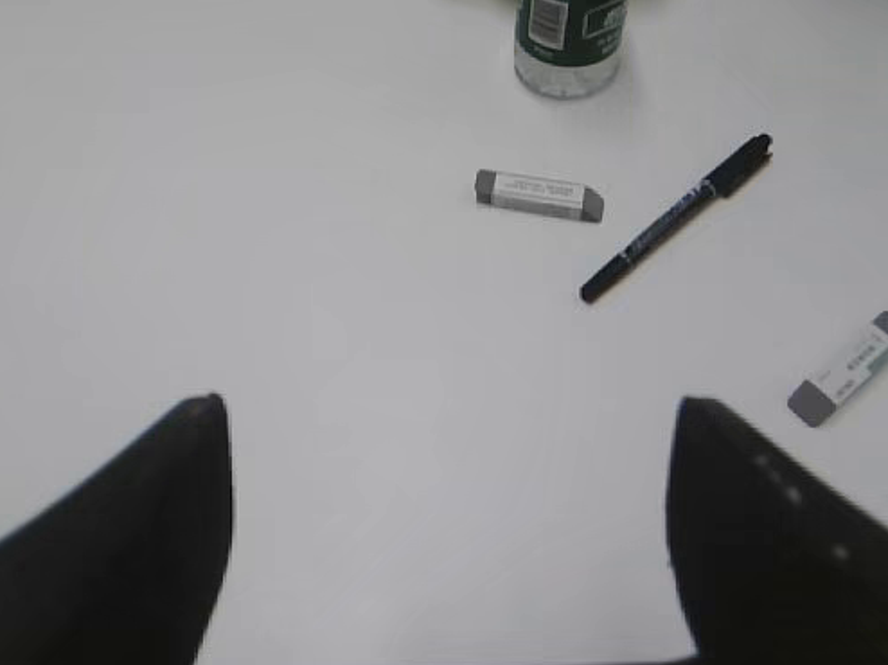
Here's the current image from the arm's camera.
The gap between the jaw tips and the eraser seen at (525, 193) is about 33.1 cm.
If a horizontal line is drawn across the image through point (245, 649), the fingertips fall above it.
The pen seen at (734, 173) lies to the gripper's right.
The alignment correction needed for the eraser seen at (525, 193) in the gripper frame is 4.4 cm right and 6.9 cm down.
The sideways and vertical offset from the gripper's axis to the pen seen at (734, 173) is 14.9 cm right and 6.1 cm down.
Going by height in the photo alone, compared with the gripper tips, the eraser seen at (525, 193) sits higher.
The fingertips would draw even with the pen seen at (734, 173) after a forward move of 32.9 cm.
